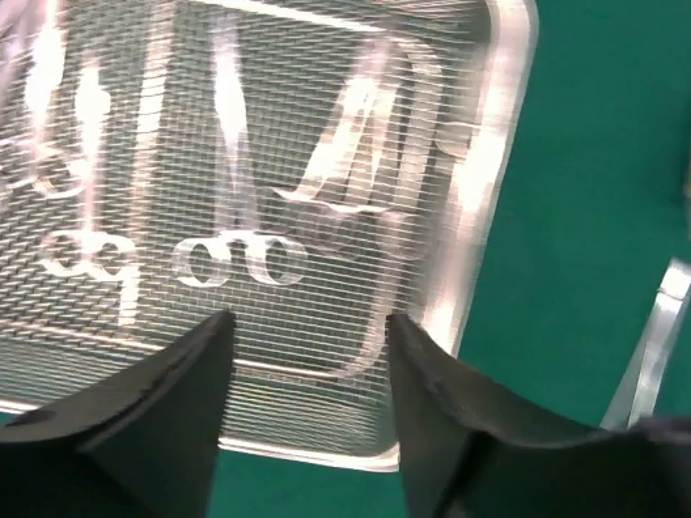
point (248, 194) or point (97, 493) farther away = point (248, 194)
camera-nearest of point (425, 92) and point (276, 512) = point (425, 92)
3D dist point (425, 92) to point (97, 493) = 27.8 cm
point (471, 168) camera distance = 24.2 cm
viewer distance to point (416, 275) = 31.9 cm
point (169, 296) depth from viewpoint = 31.4 cm
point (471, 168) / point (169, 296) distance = 19.3 cm
